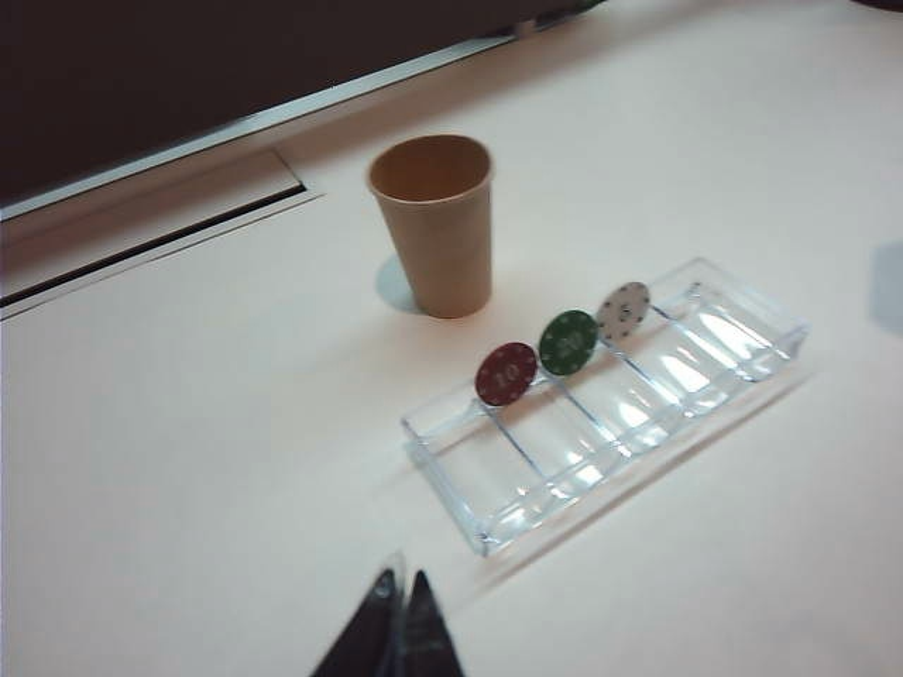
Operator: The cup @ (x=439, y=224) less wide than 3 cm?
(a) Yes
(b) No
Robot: b
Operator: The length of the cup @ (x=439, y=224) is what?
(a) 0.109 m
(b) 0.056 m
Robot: a
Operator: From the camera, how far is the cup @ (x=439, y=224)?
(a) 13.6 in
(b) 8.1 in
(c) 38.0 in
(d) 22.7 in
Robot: a
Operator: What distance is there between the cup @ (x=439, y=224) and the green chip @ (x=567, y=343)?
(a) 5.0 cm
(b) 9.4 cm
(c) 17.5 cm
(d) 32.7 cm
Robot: b
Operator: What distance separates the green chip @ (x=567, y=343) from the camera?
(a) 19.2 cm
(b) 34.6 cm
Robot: b
